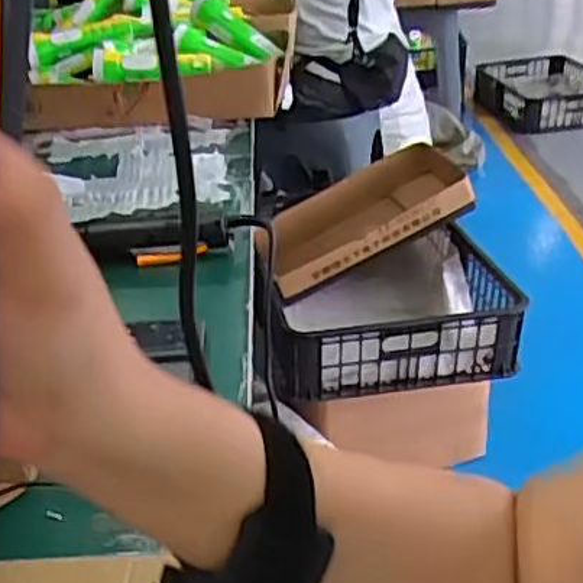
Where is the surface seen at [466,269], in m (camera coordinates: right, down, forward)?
(0.301, -0.035, 1.497)

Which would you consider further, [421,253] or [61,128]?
[421,253]

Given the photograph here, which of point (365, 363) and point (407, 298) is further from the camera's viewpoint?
point (407, 298)

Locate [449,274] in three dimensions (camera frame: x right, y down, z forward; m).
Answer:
(0.276, -0.028, 1.520)

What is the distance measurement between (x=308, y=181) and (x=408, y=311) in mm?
662

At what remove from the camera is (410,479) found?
32.6cm

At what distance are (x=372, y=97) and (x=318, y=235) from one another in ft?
1.343

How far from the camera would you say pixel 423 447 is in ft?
5.015

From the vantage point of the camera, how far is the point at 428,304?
64.21 inches

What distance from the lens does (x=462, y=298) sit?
1521mm

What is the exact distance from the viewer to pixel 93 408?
0.231 metres

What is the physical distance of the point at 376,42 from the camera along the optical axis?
1.876m

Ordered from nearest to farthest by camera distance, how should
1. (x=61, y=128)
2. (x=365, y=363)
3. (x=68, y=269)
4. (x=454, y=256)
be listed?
1. (x=68, y=269)
2. (x=61, y=128)
3. (x=365, y=363)
4. (x=454, y=256)

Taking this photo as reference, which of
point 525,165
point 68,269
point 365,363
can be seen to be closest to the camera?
point 68,269

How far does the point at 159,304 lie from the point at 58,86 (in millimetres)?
556

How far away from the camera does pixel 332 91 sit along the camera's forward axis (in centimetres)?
185.4

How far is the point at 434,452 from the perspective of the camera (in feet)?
5.056

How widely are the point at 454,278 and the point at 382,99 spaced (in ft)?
1.972

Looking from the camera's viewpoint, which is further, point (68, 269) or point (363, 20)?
point (363, 20)

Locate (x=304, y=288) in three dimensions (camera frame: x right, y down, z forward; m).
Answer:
(0.022, -0.003, 1.564)

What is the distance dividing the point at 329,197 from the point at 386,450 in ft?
1.625

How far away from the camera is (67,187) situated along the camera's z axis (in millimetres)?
962
